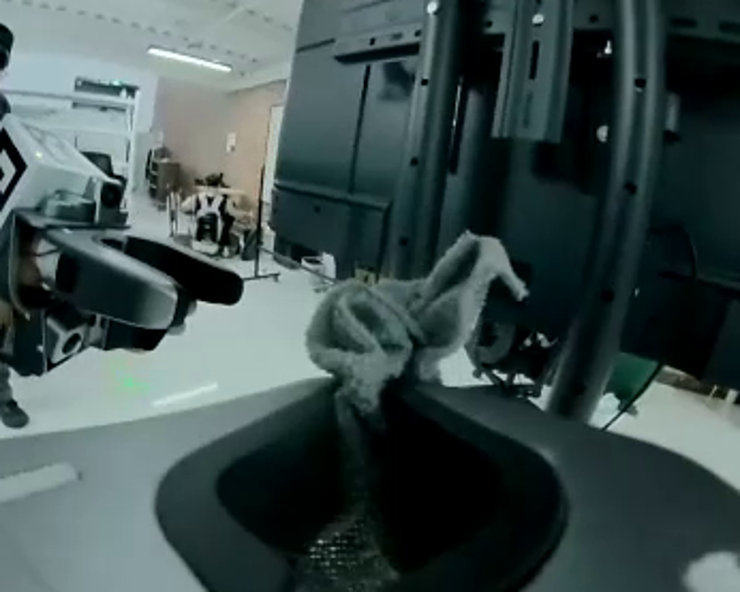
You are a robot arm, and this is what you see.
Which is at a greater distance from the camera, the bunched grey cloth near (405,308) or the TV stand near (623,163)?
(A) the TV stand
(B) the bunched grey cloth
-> (A) the TV stand
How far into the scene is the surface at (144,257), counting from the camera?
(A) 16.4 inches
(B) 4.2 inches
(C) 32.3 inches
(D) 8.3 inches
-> (D) 8.3 inches
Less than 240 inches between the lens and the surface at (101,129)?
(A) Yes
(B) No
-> (A) Yes
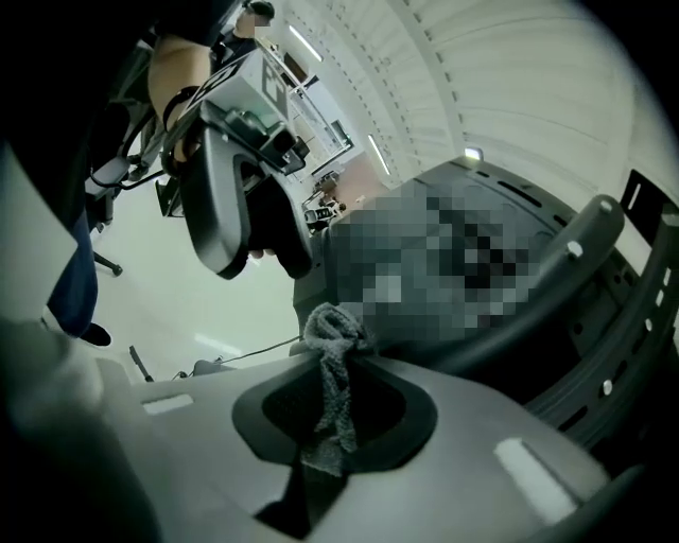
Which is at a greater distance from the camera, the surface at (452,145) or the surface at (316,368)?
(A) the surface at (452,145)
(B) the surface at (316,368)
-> (A) the surface at (452,145)
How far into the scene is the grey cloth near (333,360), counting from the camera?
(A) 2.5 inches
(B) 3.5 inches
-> (B) 3.5 inches
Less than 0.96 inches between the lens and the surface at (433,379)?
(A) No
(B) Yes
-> (A) No
